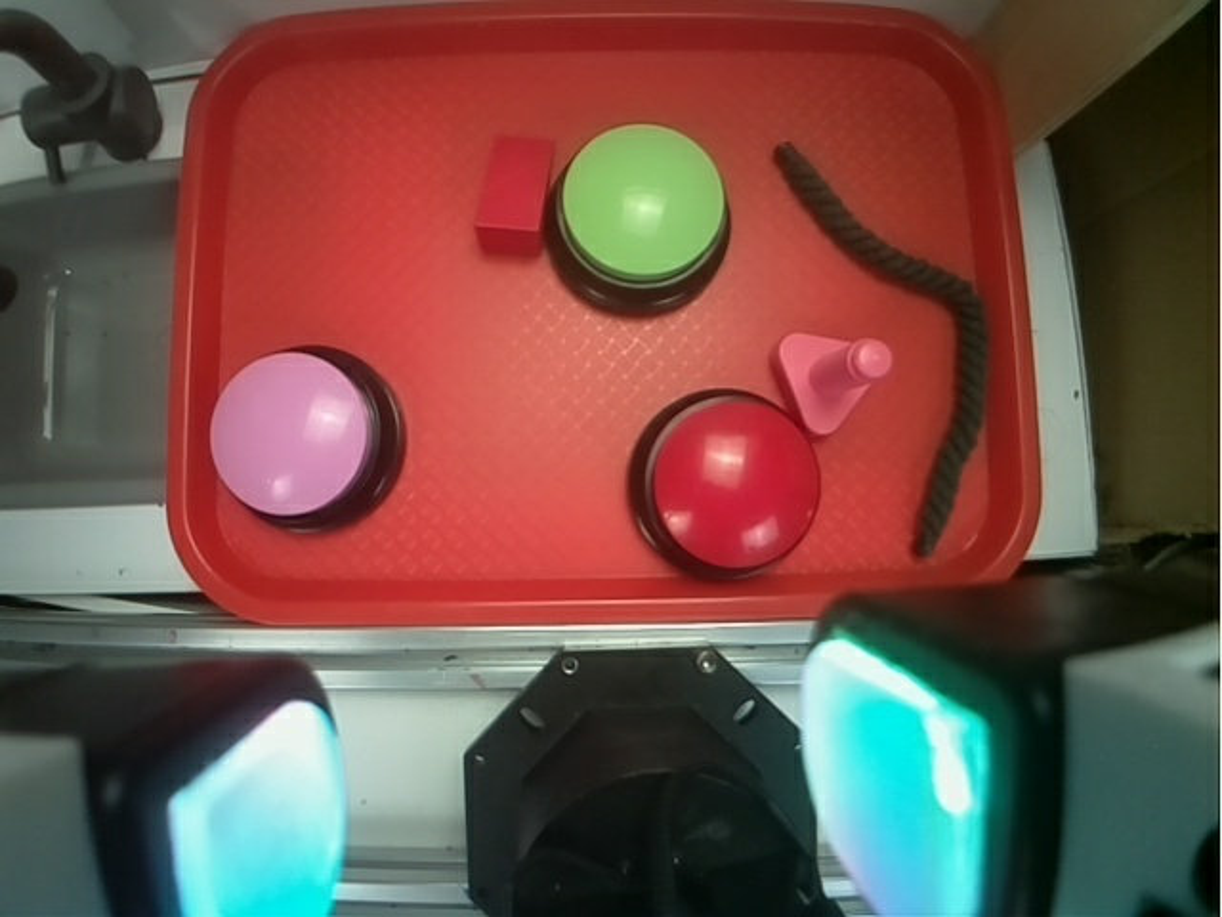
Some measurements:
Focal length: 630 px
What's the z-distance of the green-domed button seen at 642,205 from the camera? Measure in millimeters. 275 millimeters
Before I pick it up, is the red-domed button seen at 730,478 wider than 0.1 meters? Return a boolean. False
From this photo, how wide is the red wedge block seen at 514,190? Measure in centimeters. 3.0 centimeters
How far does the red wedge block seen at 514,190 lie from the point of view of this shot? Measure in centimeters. 29.1 centimeters
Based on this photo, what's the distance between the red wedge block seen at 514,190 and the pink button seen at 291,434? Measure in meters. 0.150 meters
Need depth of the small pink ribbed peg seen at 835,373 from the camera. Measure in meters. 0.273 meters
